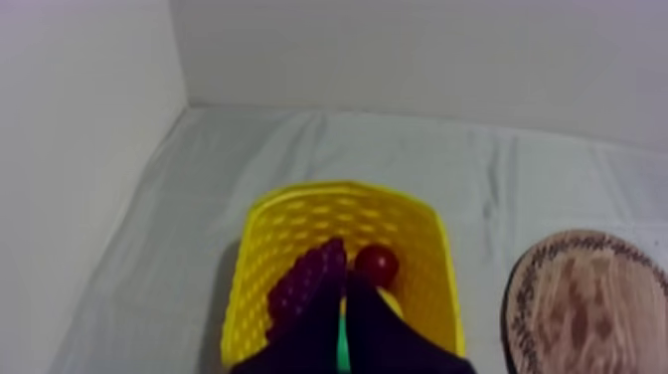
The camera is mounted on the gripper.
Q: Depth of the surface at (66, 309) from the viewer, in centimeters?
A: 38.5 cm
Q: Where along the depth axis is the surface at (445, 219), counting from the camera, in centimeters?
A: 50.7 cm
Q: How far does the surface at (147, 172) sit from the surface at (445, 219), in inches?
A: 18.4 in
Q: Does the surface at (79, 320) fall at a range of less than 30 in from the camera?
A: yes
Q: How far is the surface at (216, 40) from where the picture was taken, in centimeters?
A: 62.6 cm
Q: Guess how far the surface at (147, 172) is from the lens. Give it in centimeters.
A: 57.7 cm
